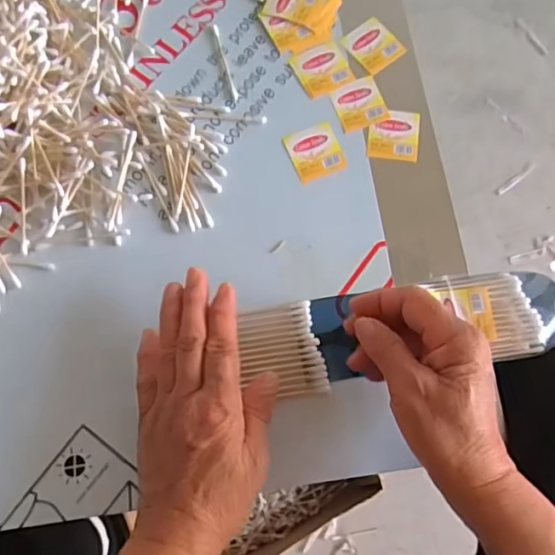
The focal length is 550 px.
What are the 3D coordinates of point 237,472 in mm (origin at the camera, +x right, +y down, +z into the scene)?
(-22, 110, 308)

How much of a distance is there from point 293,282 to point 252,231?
0.05 metres

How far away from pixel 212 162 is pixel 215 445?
21.8cm

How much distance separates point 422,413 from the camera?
0.942 feet

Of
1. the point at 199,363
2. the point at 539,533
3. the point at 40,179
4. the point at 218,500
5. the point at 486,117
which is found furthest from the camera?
the point at 486,117

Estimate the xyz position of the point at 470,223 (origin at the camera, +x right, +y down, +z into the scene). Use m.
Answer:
(0.315, -0.088, 0.895)

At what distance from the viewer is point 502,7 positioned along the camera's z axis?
3.303ft

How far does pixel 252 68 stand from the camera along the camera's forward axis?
45.0 centimetres

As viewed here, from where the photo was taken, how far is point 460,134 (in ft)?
3.08

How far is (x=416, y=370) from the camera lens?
0.974 ft

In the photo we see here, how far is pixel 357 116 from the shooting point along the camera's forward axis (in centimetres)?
43.7

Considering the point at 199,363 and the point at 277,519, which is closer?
the point at 199,363

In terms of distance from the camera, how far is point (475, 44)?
3.192ft

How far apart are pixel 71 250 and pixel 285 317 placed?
16.5cm

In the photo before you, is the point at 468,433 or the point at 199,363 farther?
the point at 199,363

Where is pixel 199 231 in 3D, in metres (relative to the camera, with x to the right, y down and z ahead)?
(-0.058, -0.035, 0.410)

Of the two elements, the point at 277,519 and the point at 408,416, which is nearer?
the point at 408,416

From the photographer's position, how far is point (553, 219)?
0.89 metres

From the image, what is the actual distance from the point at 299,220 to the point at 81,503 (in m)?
0.25

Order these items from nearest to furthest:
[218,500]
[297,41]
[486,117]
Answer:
[218,500]
[297,41]
[486,117]

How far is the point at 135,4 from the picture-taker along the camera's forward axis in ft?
1.52

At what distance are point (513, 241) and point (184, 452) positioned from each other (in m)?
0.73

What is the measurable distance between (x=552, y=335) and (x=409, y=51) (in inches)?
9.91
